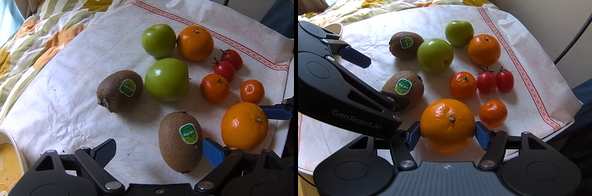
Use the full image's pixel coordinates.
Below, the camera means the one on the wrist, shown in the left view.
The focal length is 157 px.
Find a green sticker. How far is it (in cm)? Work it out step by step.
Position in the image: (188, 133)
Endpoints: (184, 124), (193, 143)
Size in the image = √((193 - 184)² + (143 - 124)²) = 21 px
True size ≈ 1.9 cm
Depth = focal length × true size / size in the image = 157 × 1.9 / 21 = 14.2 cm
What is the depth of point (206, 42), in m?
0.213
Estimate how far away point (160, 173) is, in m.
0.170
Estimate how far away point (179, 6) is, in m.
0.301
